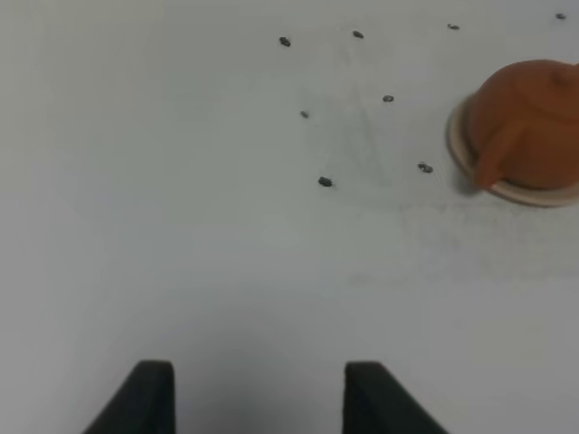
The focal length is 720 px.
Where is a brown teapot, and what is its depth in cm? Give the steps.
Pixel: (541, 117)
Edges: (538, 60), (543, 187)
Apparent span = sqrt((543 - 538)**2 + (187 - 60)**2) = 127 px
Actual span ~ 7.8 cm
Distance = focal length * actual span / apparent span = 720 * 7.8 / 127 = 44.2 cm
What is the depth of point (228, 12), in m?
0.565
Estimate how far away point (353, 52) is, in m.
0.545
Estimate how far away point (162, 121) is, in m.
0.487
